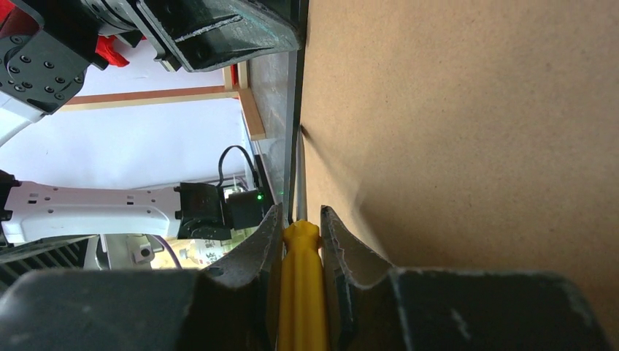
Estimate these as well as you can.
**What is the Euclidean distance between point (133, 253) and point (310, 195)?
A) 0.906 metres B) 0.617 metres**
A

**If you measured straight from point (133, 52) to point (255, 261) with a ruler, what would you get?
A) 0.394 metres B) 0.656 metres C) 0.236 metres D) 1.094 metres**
B

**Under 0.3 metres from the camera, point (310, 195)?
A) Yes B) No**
A

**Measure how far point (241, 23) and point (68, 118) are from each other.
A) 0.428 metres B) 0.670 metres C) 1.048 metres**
B

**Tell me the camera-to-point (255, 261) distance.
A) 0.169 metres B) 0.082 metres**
B

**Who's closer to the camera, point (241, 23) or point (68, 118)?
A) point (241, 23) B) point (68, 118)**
A

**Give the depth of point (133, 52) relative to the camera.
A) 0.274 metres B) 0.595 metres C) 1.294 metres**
B

